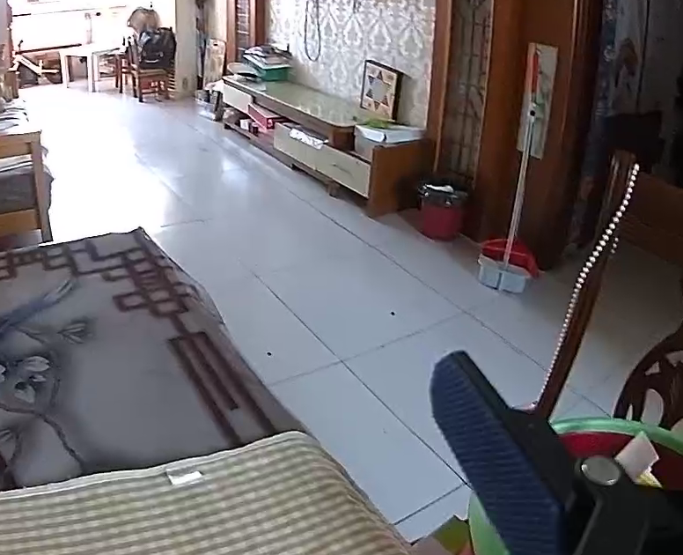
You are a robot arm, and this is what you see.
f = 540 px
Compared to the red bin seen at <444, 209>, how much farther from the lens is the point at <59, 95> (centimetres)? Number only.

206

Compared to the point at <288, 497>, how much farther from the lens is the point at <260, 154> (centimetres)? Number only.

306

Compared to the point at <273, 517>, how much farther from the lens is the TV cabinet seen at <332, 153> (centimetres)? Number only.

245

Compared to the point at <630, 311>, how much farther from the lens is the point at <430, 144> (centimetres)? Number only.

58

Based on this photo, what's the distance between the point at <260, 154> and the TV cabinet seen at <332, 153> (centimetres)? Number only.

81

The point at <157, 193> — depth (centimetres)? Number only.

278

